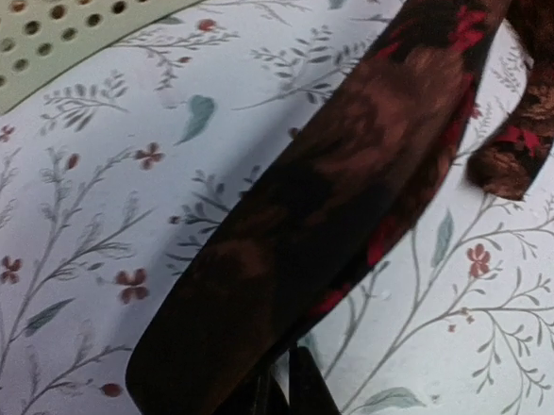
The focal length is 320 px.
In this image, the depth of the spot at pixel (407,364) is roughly 108 mm.
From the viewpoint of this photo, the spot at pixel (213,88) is 144 mm away.
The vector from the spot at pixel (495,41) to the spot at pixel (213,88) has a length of 216 mm.
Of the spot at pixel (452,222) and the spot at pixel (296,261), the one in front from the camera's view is the spot at pixel (296,261).
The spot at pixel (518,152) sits 124 mm from the camera.
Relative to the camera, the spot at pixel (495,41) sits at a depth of 186 mm.
